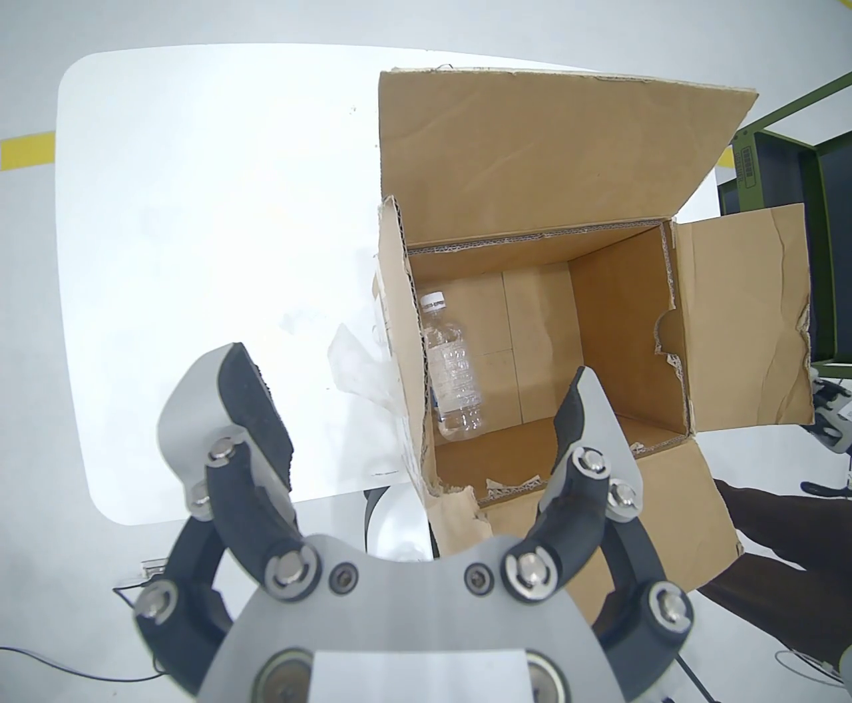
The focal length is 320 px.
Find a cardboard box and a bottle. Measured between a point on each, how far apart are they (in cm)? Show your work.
Cardboard box: at (536, 194), depth ≈ 24.4 cm
Bottle: at (456, 396), depth ≈ 39.3 cm
Gap across the image ≈ 18.1 cm
Depth gap = 39.3 - 24.4 = 14.9 cm
Total distance = sqrt(gap across the image^2 + depth gap^2) = sqrt(18.1^2 + 14.9^2) = 23.4 cm
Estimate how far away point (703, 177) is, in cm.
27.5
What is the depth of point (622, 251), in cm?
37.3
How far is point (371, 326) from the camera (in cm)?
42.2
